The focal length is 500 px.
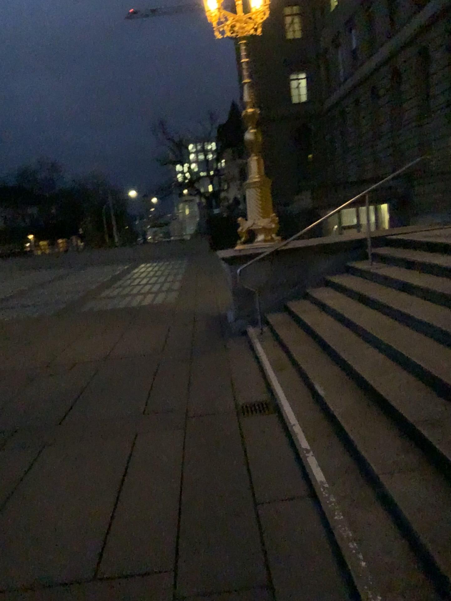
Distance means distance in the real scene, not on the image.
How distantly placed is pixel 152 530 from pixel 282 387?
194 centimetres

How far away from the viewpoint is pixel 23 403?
4715 millimetres

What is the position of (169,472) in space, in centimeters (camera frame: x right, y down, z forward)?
(-36, 116, 327)

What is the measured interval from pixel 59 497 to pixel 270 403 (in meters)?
1.87

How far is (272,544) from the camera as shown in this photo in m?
2.47

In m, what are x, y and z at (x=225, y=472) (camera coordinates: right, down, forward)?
(0.01, 1.14, 3.21)

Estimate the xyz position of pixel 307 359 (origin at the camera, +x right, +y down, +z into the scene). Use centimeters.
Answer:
(78, 61, 468)

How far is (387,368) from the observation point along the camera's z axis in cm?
359

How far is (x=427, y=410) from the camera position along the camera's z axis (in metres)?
2.88

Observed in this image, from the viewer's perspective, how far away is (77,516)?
2859 mm

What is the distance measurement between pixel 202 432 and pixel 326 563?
1677 millimetres

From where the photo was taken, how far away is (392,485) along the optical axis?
7.99 ft

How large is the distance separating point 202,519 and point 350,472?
34.0 inches

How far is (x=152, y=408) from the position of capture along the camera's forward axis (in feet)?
14.3

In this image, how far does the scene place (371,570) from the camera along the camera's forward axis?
2066mm

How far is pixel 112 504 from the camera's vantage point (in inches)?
116
